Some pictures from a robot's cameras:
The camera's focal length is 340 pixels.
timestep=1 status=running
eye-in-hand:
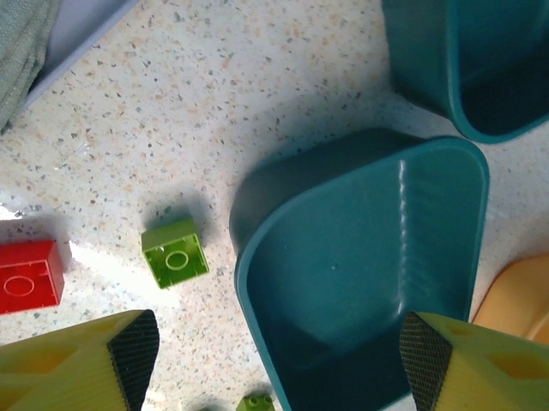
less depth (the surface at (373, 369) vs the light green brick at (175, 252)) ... the light green brick at (175, 252)
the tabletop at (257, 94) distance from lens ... 193 mm
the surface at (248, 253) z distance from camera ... 157 mm
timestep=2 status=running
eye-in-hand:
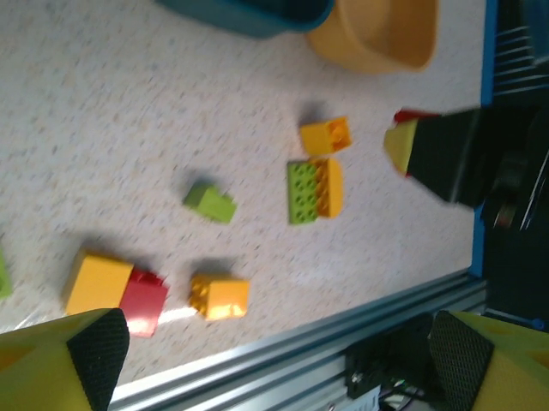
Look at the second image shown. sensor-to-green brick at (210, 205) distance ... 266 mm
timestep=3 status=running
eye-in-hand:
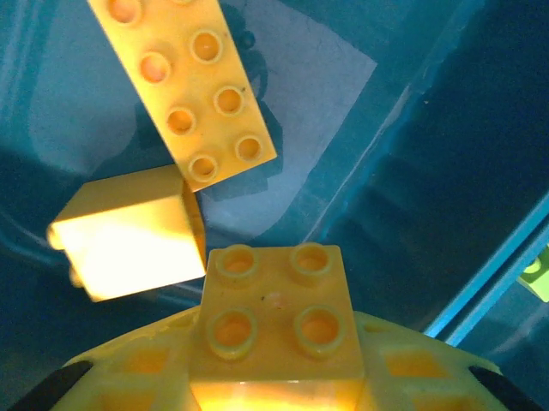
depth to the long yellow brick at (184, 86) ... 98 mm
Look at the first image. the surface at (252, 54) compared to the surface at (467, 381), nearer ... the surface at (467, 381)
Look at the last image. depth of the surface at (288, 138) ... 133 mm
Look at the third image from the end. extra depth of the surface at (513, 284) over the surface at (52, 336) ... 301 mm
